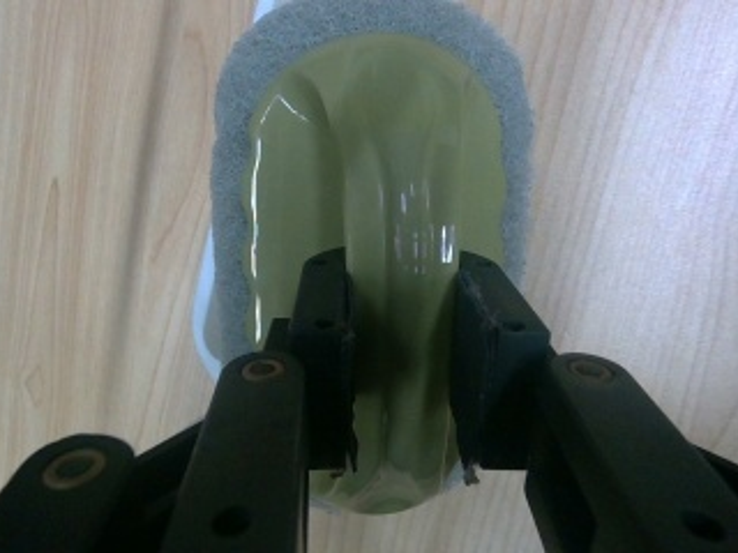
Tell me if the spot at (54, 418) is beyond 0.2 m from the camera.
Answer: yep
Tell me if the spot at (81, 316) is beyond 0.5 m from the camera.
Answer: nope
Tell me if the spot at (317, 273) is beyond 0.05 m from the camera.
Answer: yep
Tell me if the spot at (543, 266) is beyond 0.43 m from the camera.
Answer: nope
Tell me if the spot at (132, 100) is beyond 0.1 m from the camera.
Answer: yep
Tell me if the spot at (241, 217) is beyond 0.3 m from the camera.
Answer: nope
